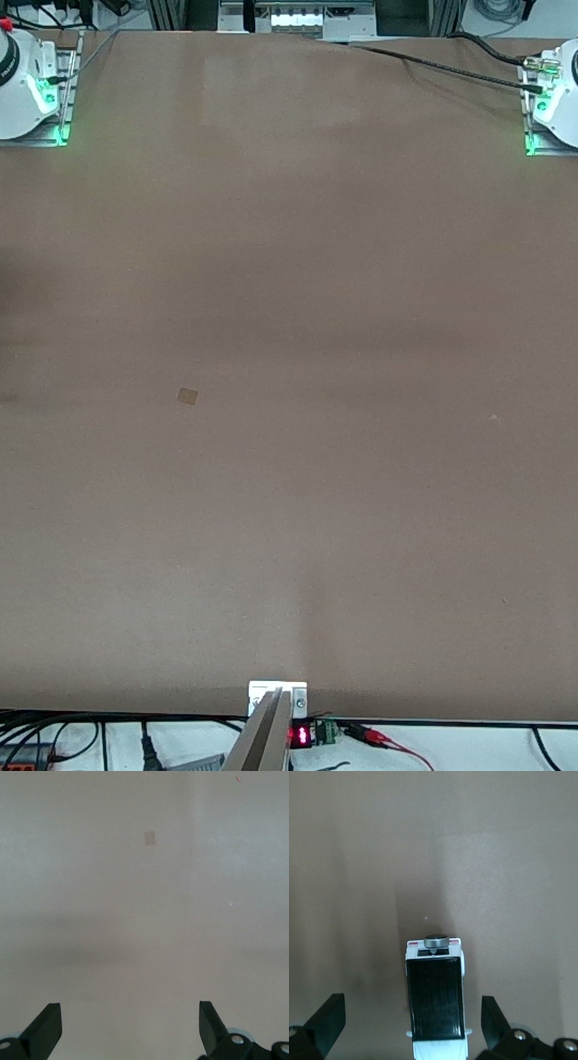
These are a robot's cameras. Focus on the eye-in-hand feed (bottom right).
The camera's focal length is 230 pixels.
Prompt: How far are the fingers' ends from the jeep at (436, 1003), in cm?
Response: 2.4 cm.

